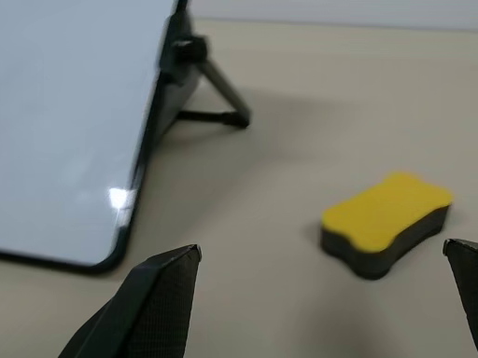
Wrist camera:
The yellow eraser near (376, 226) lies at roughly 17 centimetres from the camera.
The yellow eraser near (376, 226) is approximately 4 centimetres in width.
